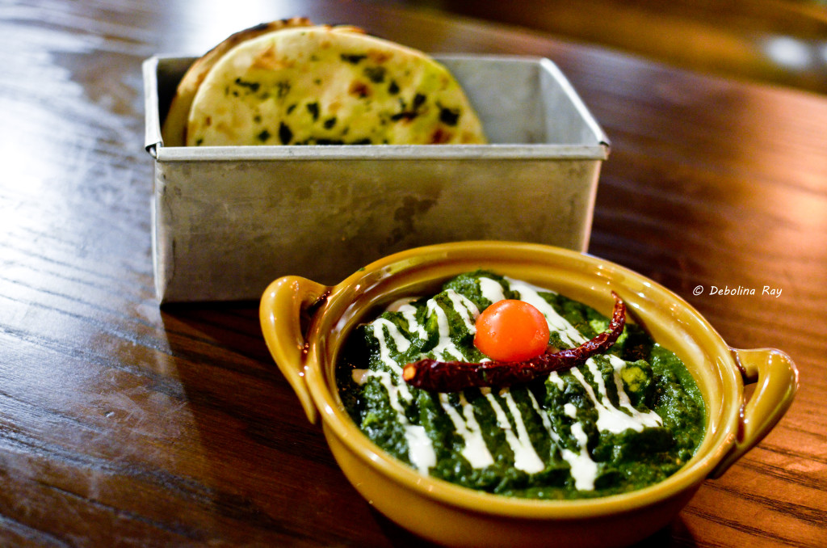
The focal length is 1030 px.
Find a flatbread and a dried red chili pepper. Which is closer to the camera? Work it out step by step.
Flatbread: at (329, 93), depth: about 46.4 cm
Dried red chili pepper: at (511, 369), depth: about 35.9 cm
Comparison: 35.9 < 46.4
Closer to the camera: dried red chili pepper
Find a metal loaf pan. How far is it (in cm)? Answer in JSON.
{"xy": [372, 187], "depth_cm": 42.0}
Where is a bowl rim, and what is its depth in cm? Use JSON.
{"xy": [506, 503], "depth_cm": 30.3}
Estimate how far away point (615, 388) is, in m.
0.369
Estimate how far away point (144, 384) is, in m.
0.386
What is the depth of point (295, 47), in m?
0.454
